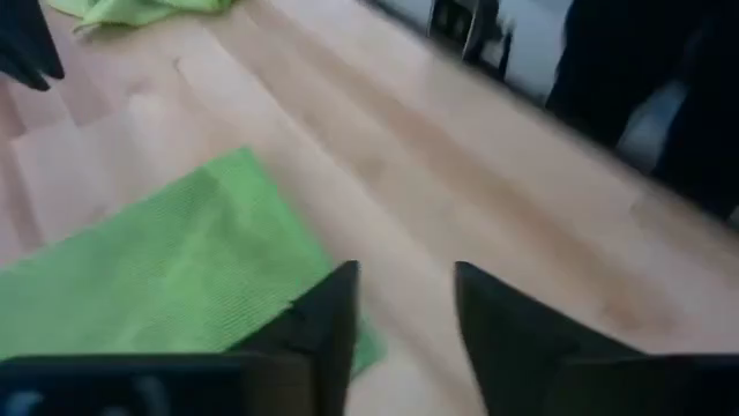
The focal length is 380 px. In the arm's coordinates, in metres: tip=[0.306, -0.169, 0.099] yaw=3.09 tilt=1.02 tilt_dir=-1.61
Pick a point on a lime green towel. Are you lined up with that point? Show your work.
Lime green towel: pixel (176, 276)
Where the gripper would land if it went straight down: (400, 368)
Offset right in the picture ≈ -0.124 m
Offset up in the picture ≈ 0.048 m
Picture right, in the arm's axes = (cos(yaw), sin(yaw)) = (cos(3.09), sin(3.09)) = (-0.999, 0.052)
Picture up, in the arm's axes = (-sin(yaw), cos(yaw)) = (-0.052, -0.999)
Move = offset right * picture right + offset up * picture up = -0.124 * (-0.999, 0.052) + 0.048 * (-0.052, -0.999) = (0.121, -0.054) m
New position = tip + move = (0.306, -0.169) + (0.121, -0.054) = (0.427, -0.223) m
Distance to move = sqrt(0.121^2 + (-0.054)^2) = 0.133 m
Lined up (within 0.02 m)? 0.133 >= 0.02, so no
